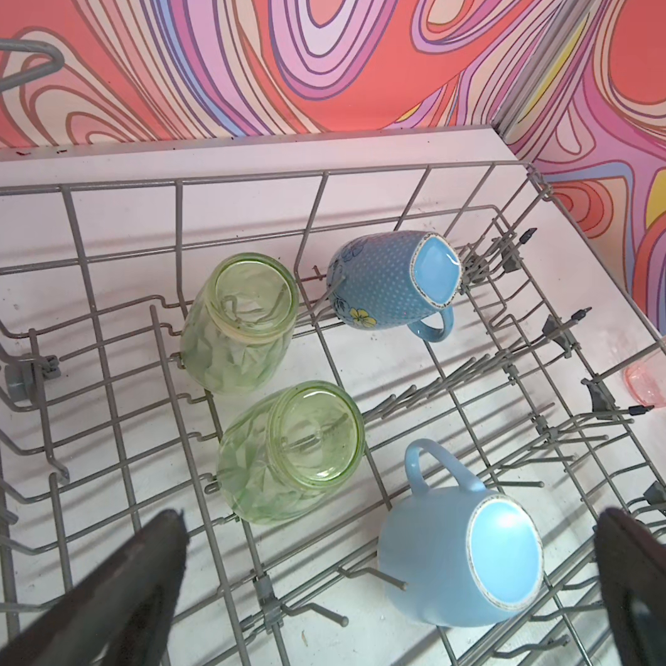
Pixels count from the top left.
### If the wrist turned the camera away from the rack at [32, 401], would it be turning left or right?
Right

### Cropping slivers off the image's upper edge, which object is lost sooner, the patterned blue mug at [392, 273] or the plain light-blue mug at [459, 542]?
The patterned blue mug

